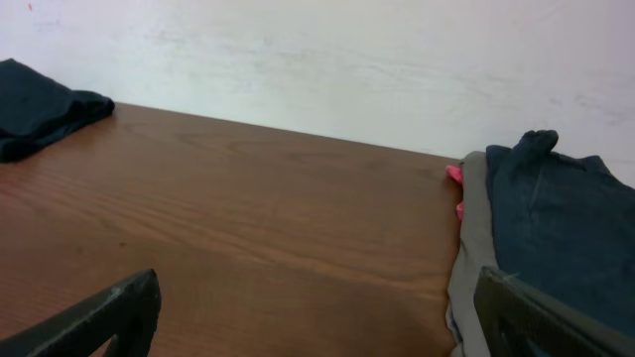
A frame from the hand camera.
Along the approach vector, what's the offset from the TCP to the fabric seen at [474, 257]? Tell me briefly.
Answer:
Looks like 19.0cm.
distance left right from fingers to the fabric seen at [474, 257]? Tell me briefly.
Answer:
It comes to 16.1cm to the right.
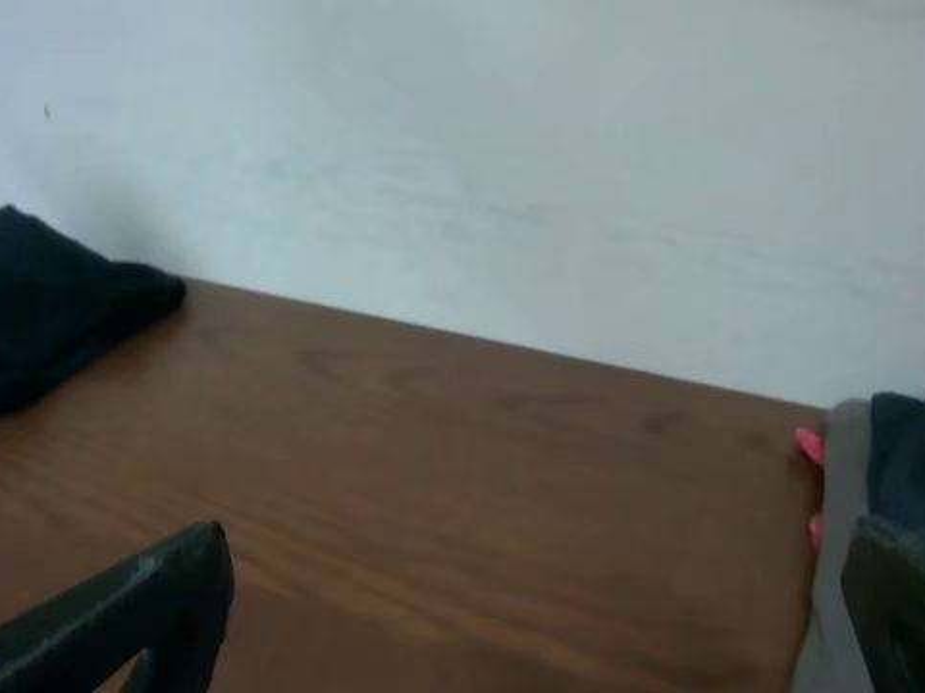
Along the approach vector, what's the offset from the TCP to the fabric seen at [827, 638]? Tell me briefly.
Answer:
Looks like 17.7cm.
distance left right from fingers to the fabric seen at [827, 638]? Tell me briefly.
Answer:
It comes to 16.5cm to the right.
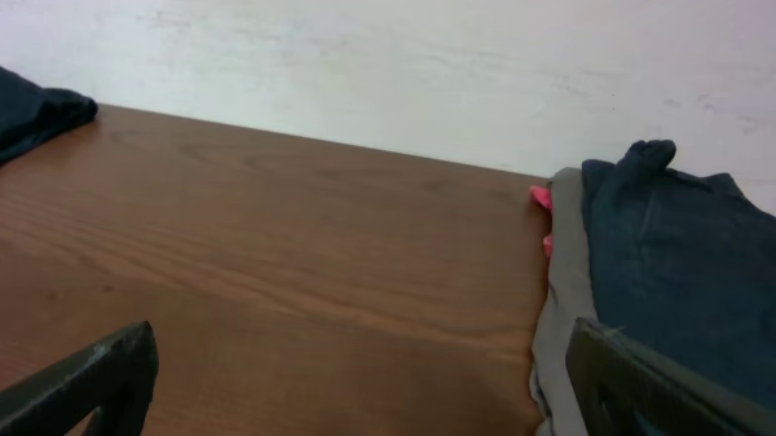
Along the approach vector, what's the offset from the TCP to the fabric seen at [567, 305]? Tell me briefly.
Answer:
Looks like 19.0cm.
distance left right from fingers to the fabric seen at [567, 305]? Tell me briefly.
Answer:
It comes to 16.1cm to the right.
